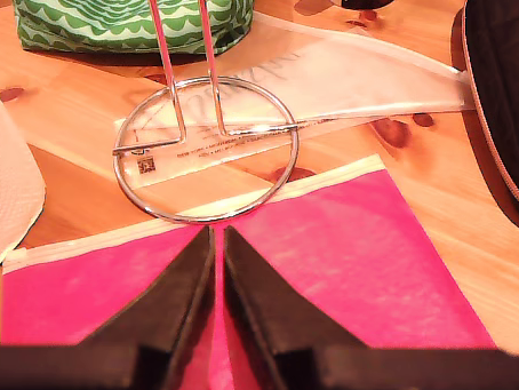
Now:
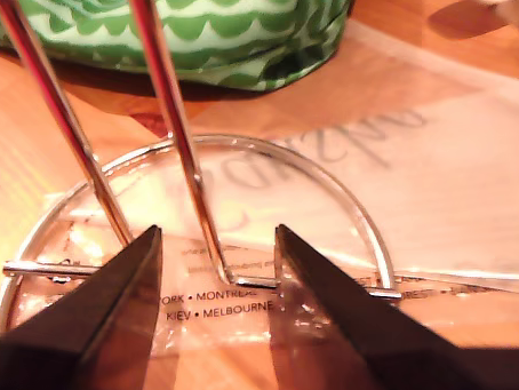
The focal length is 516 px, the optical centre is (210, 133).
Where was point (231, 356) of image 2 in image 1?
[231, 164]
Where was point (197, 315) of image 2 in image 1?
[211, 153]
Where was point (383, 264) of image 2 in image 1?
[289, 118]
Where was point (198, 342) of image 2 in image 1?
[215, 162]
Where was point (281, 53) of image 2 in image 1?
[223, 32]
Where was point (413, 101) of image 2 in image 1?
[292, 48]
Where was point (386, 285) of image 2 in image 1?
[292, 124]
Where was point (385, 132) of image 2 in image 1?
[281, 64]
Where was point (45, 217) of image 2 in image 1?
[120, 130]
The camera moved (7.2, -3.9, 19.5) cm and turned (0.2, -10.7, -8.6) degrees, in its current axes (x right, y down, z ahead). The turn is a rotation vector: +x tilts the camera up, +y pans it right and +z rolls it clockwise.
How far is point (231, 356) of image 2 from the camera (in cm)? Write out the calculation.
Same point in image 1: (231, 164)
Lens distortion: small
Without the rotation = (231, 164) rotated by (-0.2, 10.7, 8.6) degrees = (324, 177)
Disparity in y = 177 - 356 = -179 px
Pixels from centre = 177 - 133 = 44 px
Depth = (focal length · move down - pixels from centre · move ahead) / disparity = (516 · (-3.9) - 44 · 19.5) / (-179) = (-2012.4 - 858) / (-179) = -2870.4 / (-179) = 16.0 cm
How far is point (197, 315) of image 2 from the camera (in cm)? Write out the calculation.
Same point in image 1: (211, 153)
Lens distortion: small
Without the rotation = (211, 153) rotated by (-0.2, 10.7, 8.6) degrees = (305, 162)
Disparity in y = 162 - 315 = -153 px
Pixels from centre = 162 - 133 = 29 px
Depth = (focal length · move down - pixels from centre · move ahead) / disparity = (516 · (-3.9) - 29 · 19.5) / (-153) = (-2012.4 - 565.5) / (-153) = -2577.9 / (-153) = 16.8 cm
